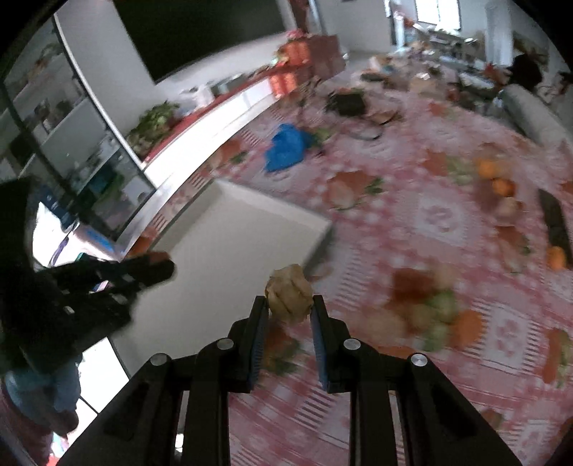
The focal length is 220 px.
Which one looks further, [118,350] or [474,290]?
[118,350]

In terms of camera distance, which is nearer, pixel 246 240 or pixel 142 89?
pixel 246 240

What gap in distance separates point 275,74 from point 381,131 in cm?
201.4

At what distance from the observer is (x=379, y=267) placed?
0.221 meters

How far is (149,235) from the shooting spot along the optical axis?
30.4 centimetres

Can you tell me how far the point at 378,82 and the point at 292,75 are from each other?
4.902 feet

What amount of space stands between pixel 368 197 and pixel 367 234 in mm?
60

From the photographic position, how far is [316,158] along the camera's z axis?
1.126 ft

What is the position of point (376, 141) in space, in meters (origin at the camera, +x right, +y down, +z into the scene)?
(0.156, -0.183, 0.339)

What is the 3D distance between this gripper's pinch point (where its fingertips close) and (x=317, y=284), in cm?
10.3

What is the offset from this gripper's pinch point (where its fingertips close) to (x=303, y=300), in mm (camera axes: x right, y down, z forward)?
(7, -6, -12)

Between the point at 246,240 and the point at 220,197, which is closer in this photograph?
the point at 246,240

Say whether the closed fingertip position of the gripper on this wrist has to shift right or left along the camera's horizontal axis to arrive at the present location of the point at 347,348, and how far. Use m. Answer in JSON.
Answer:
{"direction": "right", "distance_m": 0.020}

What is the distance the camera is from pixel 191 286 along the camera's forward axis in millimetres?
259

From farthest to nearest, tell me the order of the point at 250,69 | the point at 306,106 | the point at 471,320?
the point at 250,69 > the point at 306,106 > the point at 471,320

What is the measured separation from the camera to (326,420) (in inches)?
5.94

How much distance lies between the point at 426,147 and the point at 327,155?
0.184 meters

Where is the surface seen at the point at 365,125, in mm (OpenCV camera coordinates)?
(152, -235, 374)

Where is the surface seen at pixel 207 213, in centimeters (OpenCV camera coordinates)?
(-12.6, -4.9, 32.8)

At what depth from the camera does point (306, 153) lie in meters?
0.357

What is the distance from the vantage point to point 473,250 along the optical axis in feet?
0.647

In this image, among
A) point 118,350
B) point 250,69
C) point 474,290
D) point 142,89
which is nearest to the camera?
point 474,290

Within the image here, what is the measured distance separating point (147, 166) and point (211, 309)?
57.92 inches

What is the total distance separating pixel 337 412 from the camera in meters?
0.153

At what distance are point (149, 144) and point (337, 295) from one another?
5.632ft

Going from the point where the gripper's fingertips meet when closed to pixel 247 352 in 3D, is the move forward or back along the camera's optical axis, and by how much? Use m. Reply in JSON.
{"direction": "back", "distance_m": 0.056}

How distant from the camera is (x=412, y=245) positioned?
22.4 cm
